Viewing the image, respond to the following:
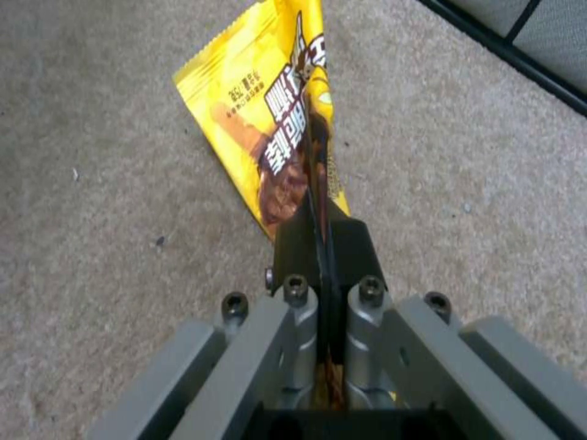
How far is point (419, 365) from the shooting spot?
72mm

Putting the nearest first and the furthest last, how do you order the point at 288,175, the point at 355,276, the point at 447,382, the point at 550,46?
the point at 447,382 → the point at 355,276 → the point at 288,175 → the point at 550,46

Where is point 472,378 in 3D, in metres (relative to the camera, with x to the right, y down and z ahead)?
(0.037, 0.025, 0.060)

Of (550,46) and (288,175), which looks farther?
(550,46)

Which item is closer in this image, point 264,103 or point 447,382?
point 447,382

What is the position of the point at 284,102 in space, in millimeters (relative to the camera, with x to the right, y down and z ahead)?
(-5, -45, 152)

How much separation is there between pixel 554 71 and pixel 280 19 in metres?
0.292

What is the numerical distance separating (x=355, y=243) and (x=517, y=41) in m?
0.299

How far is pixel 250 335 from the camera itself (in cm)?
7.4

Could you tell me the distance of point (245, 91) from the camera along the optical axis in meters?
0.156

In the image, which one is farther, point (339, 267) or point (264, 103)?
point (264, 103)

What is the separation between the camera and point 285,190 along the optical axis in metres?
0.149

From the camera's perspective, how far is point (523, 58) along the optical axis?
0.952ft

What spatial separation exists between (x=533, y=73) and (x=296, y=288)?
12.91 inches

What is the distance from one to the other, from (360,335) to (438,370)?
0.029 meters

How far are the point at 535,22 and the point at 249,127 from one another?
0.291 metres

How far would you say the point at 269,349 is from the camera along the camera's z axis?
0.235 feet

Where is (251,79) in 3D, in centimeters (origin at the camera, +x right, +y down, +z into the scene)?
(-2.3, -5.5, 15.6)

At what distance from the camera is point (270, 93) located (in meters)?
0.154

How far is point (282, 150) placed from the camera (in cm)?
15.2

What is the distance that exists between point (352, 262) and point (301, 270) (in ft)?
0.062

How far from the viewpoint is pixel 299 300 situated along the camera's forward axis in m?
0.092

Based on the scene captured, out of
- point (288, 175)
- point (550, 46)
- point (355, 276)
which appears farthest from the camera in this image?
point (550, 46)
